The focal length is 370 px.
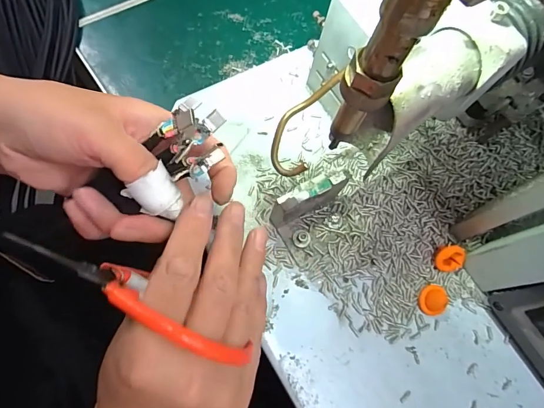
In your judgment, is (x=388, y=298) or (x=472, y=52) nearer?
(x=472, y=52)

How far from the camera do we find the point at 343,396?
0.227 meters

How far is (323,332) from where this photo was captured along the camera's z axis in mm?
239

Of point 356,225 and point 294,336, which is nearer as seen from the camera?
point 294,336

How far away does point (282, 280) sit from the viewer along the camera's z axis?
246 mm

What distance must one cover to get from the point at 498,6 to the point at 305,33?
0.215 metres

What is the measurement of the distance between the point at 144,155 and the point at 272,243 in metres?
0.109

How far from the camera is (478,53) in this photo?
0.526 ft

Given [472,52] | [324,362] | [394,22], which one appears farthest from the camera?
[324,362]

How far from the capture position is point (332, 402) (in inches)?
8.86

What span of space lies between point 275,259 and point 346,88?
0.140 m

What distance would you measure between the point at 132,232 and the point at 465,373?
0.224 m

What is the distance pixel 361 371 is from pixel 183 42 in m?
0.291

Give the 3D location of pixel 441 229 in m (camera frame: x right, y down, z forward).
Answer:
(0.123, 0.018, 0.270)

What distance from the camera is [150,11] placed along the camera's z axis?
1.079ft

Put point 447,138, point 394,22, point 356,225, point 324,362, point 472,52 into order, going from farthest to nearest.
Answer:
point 447,138 → point 356,225 → point 324,362 → point 472,52 → point 394,22

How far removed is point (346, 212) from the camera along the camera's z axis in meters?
0.266

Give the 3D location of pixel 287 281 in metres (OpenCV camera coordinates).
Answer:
(0.010, 0.051, 0.247)

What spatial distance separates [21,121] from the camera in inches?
6.76

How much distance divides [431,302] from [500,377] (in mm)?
65

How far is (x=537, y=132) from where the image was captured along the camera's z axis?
12.20 inches

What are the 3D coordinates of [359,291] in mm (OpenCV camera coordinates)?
(59, 59, 250)

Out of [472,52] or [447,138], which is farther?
[447,138]
